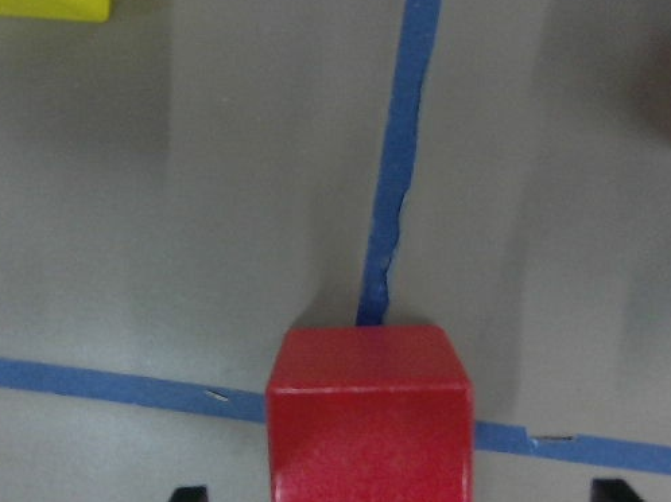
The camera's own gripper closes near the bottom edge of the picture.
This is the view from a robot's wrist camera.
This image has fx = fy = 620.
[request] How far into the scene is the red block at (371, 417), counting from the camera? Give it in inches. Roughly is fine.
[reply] 6
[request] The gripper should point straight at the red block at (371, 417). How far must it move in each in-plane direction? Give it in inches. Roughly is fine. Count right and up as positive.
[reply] 0, 1
